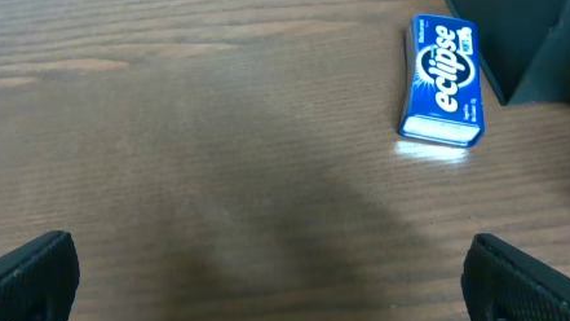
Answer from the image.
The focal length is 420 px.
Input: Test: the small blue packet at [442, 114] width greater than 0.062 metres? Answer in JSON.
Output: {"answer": false}
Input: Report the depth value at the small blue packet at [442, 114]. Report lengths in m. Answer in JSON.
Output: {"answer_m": 0.210}
